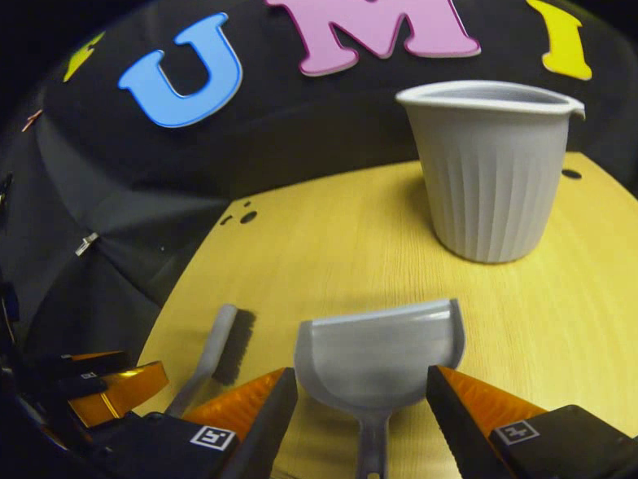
range to point 444,401 ... 0.092m.
point 558,324 → point 508,430 length ... 0.264m.
depth to point 382,179 ... 0.576m.
depth to point 204,174 ... 0.581m.
point 508,430 depth value ... 0.047m.
distance between point 273,107 and point 522,164 ... 0.432m.
nearer to lens (point 273,107 / point 522,164) ... Point 522,164.
point 204,174 to point 382,179 straight line ... 0.429m.
